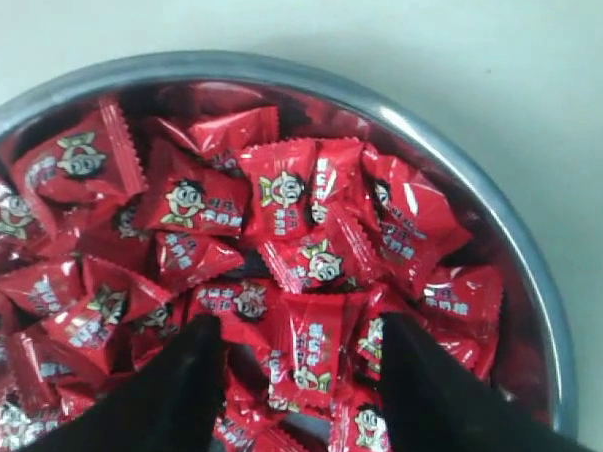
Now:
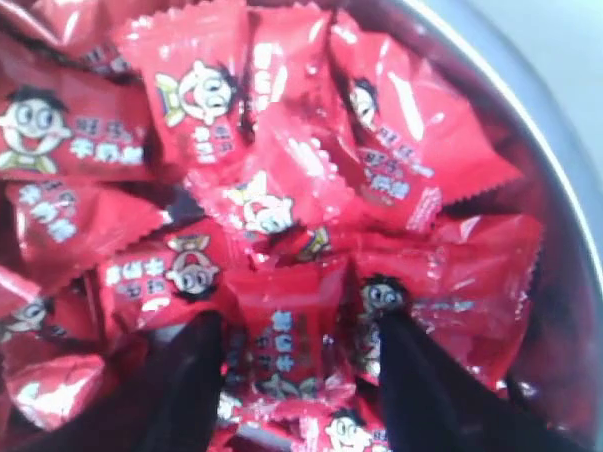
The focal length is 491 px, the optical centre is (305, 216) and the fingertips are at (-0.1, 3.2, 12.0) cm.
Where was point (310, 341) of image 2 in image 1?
[333, 347]
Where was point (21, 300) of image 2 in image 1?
[157, 304]
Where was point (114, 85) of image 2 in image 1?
[231, 180]
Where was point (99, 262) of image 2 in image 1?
[198, 284]
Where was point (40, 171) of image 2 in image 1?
[184, 226]
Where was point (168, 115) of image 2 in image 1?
[263, 200]
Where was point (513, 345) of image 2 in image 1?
[489, 354]
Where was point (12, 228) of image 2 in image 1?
[157, 259]
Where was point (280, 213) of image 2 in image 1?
[333, 266]
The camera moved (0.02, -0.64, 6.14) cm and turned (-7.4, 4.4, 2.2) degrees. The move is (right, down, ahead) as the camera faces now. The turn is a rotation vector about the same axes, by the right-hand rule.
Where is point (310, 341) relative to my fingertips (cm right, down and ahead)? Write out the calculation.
In image 1: (333, 347)
Lens distortion: small
Corrected for the turn = (333, 347) rotated by (7.4, -4.4, -2.2) degrees = (299, 280)
Parallax in y = 280 - 341 = -61 px
Pixels from centre = 280 - 216 = 64 px
Depth = (focal length × move down - pixels from centre × move ahead) / parallax = (491 × (-0.64) - 64 × 6.14) / (-61) = (-314.24 - 392.96) / (-61) = -707.2 / (-61) = 11.6 cm
Right of the camera = (x - centre x) × depth / focal length = (310 - 305) × 11.6 / 491 = 0.1 cm
Down from the camera = (y - centre y) × depth / focal length = (341 - 216) × 11.6 / 491 = 3.0 cm
From the fingertips = (right, down, depth) - fingertips = (0.1, 3.0, 11.6) - (-0.1, 3.2, 12.0) = (0.2, -0.2, -0.4) cm
Between the fingers? yes
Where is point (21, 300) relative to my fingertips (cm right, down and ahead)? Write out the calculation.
In image 1: (157, 304)
Lens distortion: small
Corrected for the turn = (157, 304) rotated by (7.4, -4.4, -2.2) degrees = (120, 247)
Parallax in x = 120 - 21 = 99 px
Pixels from centre = 120 - 305 = -185 px
Depth = (focal length × move right - pixels from centre × move ahead) / parallax = (491 × 0.02 - (-185) × 6.14) / 99 = (9.82 - (-1135.9)) / 99 = 1145.72 / 99 = 11.6 cm
Right of the camera = (x - centre x) × depth / focal length = (21 - 305) × 11.6 / 491 = -6.7 cm
Down from the camera = (y - centre y) × depth / focal length = (300 - 216) × 11.6 / 491 = 2.0 cm
From the fingertips = (right, down, depth) - fingertips = (-6.7, 2.0, 11.6) - (-0.1, 3.2, 12.0) = (-6.6, -1.2, -0.4) cm
Between the fingers? no
